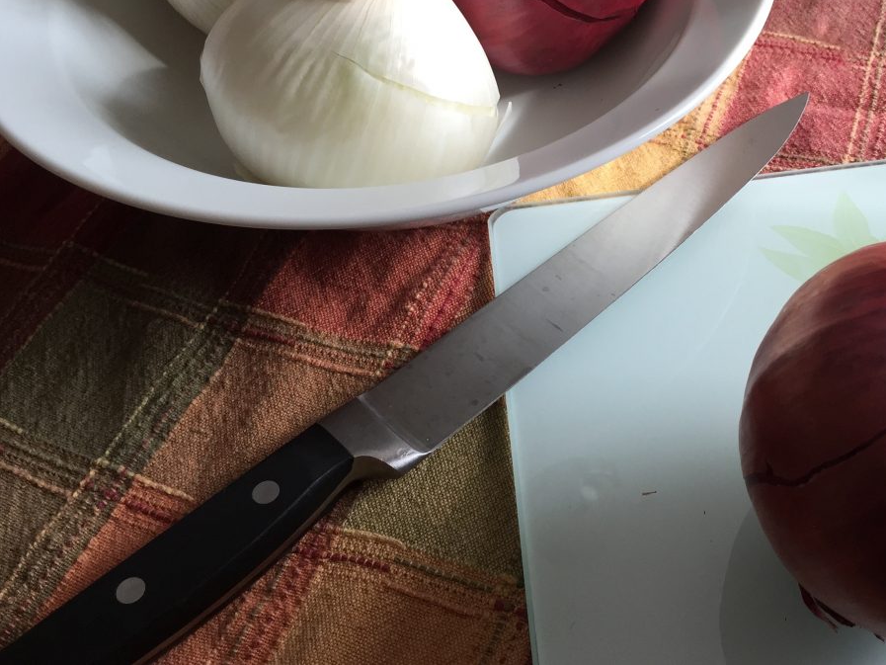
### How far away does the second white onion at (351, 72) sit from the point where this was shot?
Approximately 382 mm.

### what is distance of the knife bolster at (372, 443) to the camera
The camera is 372 mm from the knife bolster at (372, 443).

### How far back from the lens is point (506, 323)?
The depth is 396 mm.

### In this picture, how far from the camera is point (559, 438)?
I'd say 385 mm.

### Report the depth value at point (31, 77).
Somewhere near 406 mm.

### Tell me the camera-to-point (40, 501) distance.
I'd estimate 384 mm.

